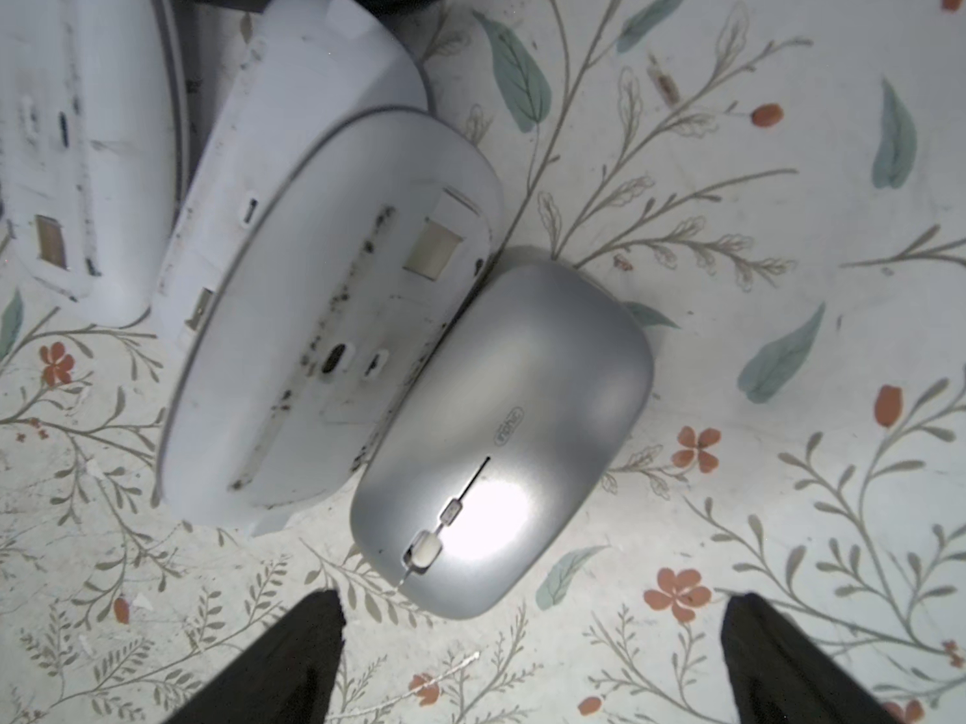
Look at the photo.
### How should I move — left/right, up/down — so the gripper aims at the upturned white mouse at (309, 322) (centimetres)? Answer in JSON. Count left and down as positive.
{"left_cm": 5.0, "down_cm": -5.3}

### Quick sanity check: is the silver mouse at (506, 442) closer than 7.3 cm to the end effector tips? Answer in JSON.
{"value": true}

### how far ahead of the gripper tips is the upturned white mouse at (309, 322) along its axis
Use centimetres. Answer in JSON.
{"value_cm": 2.6}

